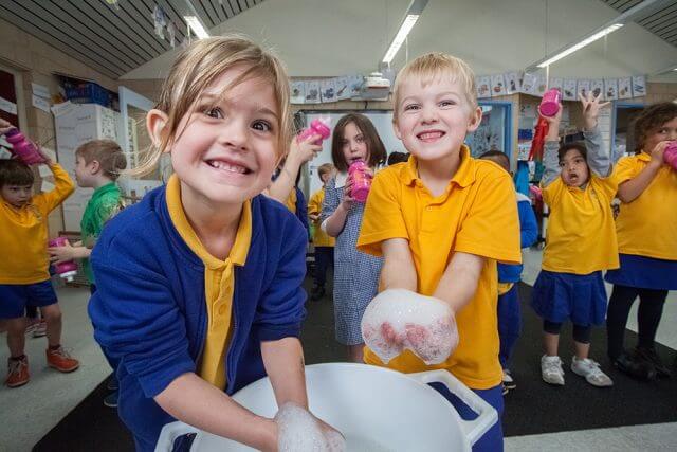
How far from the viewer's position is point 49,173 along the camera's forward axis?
8.98 ft

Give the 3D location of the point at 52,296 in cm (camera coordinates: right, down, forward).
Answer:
(-144, 36, 196)

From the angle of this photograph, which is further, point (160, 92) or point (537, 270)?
point (537, 270)

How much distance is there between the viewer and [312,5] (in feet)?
17.0

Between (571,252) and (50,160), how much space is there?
2.54 metres

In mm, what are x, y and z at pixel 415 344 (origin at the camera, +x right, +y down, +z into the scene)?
(114, 176, 578)

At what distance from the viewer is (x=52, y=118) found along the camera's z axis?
3762 millimetres

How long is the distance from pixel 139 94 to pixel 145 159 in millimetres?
4679

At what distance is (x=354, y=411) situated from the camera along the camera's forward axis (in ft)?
2.33

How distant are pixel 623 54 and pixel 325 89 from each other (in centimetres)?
429

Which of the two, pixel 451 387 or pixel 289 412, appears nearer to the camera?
pixel 289 412

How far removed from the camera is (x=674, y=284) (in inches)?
63.5

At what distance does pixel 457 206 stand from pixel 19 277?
6.80 feet

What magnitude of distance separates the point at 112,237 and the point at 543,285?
1745mm

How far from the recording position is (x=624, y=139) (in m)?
5.79

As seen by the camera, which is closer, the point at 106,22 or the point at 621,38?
the point at 106,22

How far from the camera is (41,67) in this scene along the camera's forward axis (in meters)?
3.60

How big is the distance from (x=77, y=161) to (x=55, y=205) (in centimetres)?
45

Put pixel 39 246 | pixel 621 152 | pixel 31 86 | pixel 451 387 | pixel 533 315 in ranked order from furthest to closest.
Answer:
1. pixel 621 152
2. pixel 31 86
3. pixel 533 315
4. pixel 39 246
5. pixel 451 387

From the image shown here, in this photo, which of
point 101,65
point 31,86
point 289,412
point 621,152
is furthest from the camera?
point 621,152

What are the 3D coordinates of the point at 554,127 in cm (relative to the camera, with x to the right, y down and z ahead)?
(86, -39, 154)

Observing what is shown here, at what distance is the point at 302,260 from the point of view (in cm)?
75

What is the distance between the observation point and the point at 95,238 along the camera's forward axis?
170 cm
